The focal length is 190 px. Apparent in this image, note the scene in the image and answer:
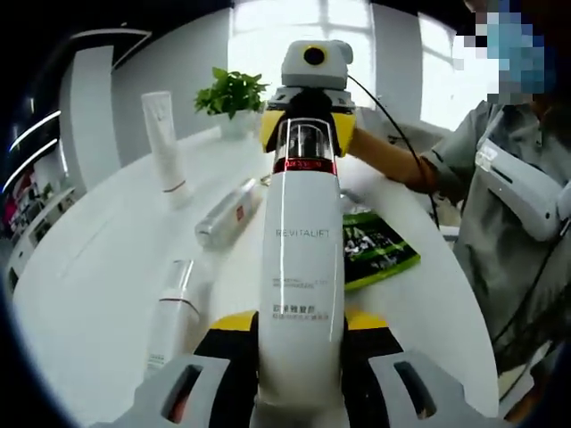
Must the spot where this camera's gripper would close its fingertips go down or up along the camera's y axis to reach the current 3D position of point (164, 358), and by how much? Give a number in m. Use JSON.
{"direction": "down", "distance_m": 0.027}

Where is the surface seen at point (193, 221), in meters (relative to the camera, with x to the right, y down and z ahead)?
(-0.138, -0.005, 0.233)

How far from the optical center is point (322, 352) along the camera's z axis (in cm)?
7.0

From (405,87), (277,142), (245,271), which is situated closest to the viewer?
(277,142)

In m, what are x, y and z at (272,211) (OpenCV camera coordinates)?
(-0.011, -0.007, 0.094)

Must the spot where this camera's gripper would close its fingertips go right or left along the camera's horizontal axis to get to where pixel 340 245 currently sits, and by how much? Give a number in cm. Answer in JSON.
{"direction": "right", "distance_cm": 2.5}

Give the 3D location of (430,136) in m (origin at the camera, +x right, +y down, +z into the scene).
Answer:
(1.659, -1.078, 1.667)

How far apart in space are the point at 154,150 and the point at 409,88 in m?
2.562

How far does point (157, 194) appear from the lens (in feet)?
1.037

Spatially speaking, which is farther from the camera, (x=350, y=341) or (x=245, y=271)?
(x=245, y=271)

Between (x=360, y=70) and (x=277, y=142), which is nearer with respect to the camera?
(x=277, y=142)

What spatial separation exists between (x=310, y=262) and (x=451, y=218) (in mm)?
2174

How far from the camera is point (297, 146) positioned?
0.109 metres

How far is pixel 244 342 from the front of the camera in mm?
71

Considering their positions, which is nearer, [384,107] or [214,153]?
[214,153]

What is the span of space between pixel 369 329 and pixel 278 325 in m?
0.045

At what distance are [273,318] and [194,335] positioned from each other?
2.91 inches

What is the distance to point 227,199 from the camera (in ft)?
0.710

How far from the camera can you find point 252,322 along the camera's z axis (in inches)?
3.50

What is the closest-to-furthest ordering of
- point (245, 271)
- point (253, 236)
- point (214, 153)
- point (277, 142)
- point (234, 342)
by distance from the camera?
point (234, 342) → point (277, 142) → point (245, 271) → point (253, 236) → point (214, 153)

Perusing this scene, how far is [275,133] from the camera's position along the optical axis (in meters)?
0.129

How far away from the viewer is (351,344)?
0.226 feet

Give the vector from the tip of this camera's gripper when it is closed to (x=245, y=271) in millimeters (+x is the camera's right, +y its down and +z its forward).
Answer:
(-42, -8, 42)

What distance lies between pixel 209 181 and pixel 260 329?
33.9 cm

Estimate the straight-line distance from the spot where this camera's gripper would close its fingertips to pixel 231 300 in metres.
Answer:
0.052

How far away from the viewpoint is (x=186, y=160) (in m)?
0.514

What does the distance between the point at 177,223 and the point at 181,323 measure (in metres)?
0.178
